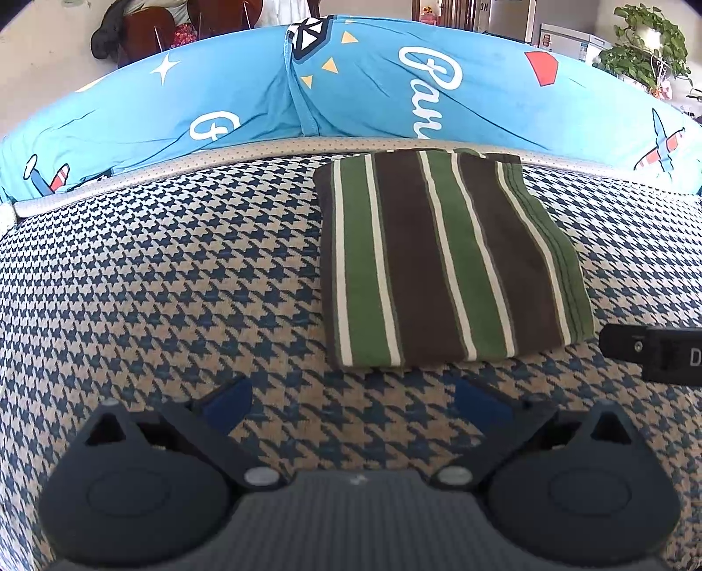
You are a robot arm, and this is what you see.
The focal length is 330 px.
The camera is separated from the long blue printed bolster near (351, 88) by 34.5 centimetres.
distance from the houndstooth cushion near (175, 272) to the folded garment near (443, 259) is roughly 22.1 centimetres
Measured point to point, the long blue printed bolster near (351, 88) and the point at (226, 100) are 16.3 centimetres apart.
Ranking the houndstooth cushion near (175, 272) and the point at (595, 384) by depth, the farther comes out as the houndstooth cushion near (175, 272).
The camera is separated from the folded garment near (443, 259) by 22.5 centimetres.
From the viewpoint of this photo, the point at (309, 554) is 4.0 centimetres away.
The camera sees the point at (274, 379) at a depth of 19.5 centimetres.
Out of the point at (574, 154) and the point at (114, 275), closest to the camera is the point at (114, 275).
